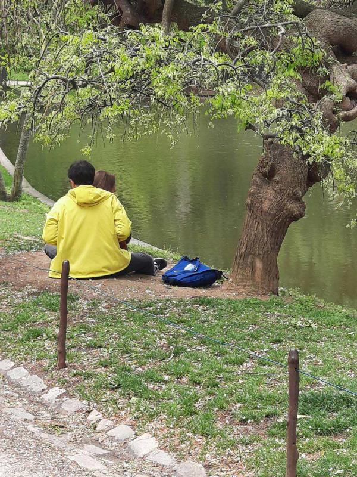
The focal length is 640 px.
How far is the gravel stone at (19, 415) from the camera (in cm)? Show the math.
Endpoints: (2, 409), (33, 419)
True span ≈ 26.5 cm
Apparent span = √((33 − 2)² + (419 − 409)²) = 33 px
Distance = focal length × true span / apparent span = 640 × 26.5 / 33 = 513.9 cm
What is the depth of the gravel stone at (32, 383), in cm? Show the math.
Endpoints: (22, 378), (46, 389)
True span ≈ 24.1 cm
Apparent span = √((46 − 22)² + (389 − 378)²) = 26 px
Distance = focal length × true span / apparent span = 640 × 24.1 / 26 = 593.2 cm
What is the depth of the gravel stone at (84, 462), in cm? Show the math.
Endpoints: (70, 453), (103, 470)
True span ≈ 25.2 cm
Apparent span = √((103 − 70)² + (470 − 453)²) = 37 px
Distance = focal length × true span / apparent span = 640 × 25.2 / 37 = 435.9 cm
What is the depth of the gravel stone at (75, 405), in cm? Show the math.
Endpoints: (60, 407), (85, 404)
True span ≈ 20.9 cm
Apparent span = √((85 − 60)² + (407 − 404)²) = 25 px
Distance = focal length × true span / apparent span = 640 × 20.9 / 25 = 535.0 cm
